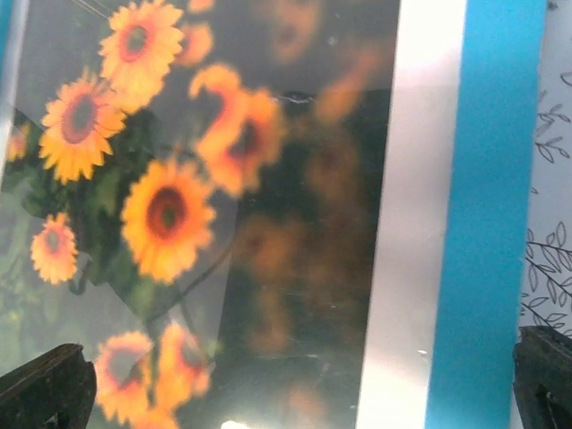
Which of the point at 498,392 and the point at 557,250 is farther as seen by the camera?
the point at 557,250

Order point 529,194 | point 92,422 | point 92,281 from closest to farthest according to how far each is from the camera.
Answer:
1. point 92,422
2. point 529,194
3. point 92,281

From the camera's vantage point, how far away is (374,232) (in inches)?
5.14

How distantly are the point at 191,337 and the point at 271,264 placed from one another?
0.160ft

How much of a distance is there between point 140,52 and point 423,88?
14.5 centimetres

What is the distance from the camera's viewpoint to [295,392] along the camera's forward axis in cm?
13.8

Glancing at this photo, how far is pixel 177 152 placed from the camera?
7.15 inches

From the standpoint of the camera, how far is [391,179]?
130mm

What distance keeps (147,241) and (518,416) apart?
0.15m

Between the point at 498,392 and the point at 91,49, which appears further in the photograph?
the point at 91,49

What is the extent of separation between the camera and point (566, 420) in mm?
72

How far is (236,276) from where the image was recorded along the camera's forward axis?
0.514 feet

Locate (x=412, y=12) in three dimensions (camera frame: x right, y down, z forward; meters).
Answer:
(0.041, -0.065, 0.132)

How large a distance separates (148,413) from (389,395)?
0.11 metres

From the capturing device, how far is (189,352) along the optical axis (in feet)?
0.54

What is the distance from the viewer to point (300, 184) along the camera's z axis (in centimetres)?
14.7

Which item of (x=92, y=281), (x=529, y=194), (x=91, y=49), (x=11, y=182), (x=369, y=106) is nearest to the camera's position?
(x=529, y=194)

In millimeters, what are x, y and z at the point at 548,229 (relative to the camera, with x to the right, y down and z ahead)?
(74, 4, 116)

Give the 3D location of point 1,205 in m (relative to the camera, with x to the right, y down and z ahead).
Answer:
(-0.186, -0.006, 0.260)

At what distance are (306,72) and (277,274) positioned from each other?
0.07 metres

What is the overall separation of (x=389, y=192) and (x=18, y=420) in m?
0.11

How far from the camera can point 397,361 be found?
0.401ft

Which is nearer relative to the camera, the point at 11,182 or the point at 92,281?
the point at 92,281
